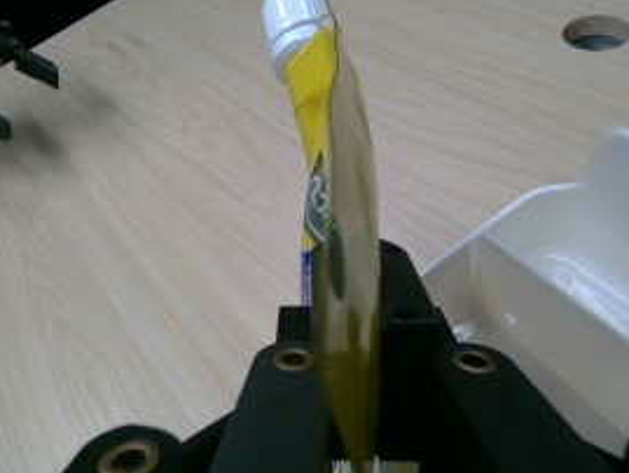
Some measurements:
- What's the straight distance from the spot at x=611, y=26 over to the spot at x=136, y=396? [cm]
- 44.7 cm
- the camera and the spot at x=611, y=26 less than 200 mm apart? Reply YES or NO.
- NO
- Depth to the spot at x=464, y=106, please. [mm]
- 383 mm
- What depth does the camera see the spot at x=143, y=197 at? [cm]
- 40.7 cm
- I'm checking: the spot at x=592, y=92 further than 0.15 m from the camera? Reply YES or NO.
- YES
